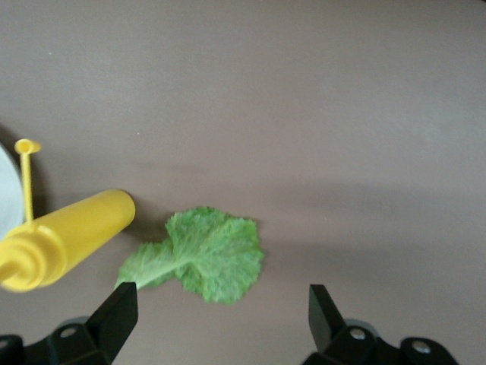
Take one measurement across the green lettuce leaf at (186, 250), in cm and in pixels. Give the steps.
Real size: about 13.3 cm
Edge pixels: (145, 243), (260, 263)
Apparent size = sqrt((260 - 145)^2 + (263 - 243)^2) = 117 px
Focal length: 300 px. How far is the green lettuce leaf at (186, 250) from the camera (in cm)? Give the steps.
Distance from the camera = focal length * real size / apparent size = 300 * 13.3 / 117 = 34.1 cm
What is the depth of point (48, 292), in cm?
36.0
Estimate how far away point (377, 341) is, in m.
0.104
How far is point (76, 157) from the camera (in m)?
0.331
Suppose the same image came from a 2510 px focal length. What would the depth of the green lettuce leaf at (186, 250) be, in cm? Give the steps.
Distance from the camera = focal length * real size / apparent size = 2510 * 13.3 / 117 = 285.3 cm
